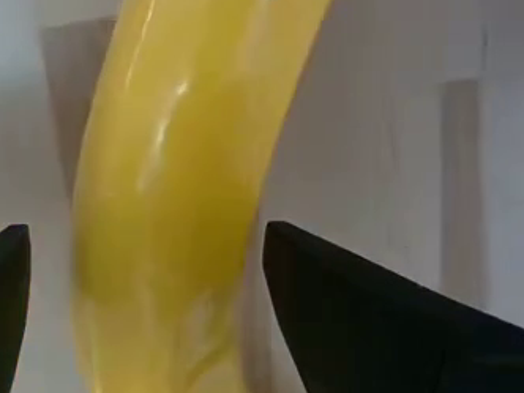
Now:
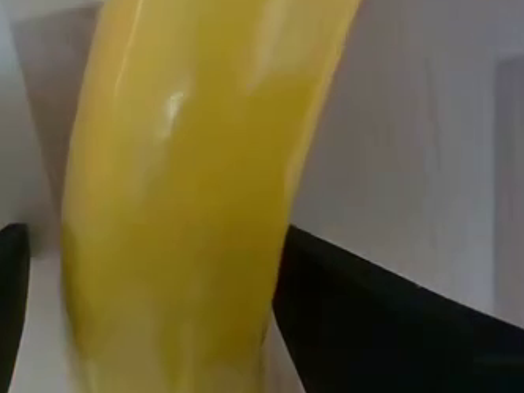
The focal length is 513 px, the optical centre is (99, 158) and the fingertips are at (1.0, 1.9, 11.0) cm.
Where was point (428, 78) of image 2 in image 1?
[384, 94]
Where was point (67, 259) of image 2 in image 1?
[76, 240]
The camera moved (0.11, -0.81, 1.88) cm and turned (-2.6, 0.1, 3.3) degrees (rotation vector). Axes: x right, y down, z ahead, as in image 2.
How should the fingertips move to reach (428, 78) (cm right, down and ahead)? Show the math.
Same point in image 1: (384, 94)
Lens distortion: small
Corrected for the turn = (384, 94) rotated by (2.6, -0.1, -3.3) degrees = (380, 54)
Shift in x = 380 − 428 = -48 px
Pixels from centre = 380 − 99 = 281 px
Depth = (focal length × move right − pixels from centre × move ahead) ÷ shift = (513 × 0.11 − 281 × 1.88) ÷ (-48) = (56.43 − 528.28) ÷ (-48) = -471.85 ÷ (-48) = 9.8 cm
Right of the camera = (x − centre x) × depth ÷ focal length = (428 − 99) × 9.8 ÷ 513 = 6.3 cm
Down from the camera = (y − centre y) × depth ÷ focal length = (78 − 158) × 9.8 ÷ 513 = -1.5 cm
Offset = (right, down, depth) − fingertips = (6.3, -1.5, 9.8) − (1.0, 1.9, 11.0) = (5.3, -3.4, -1.2) cm
Would the fingertips close on that exact spot? no
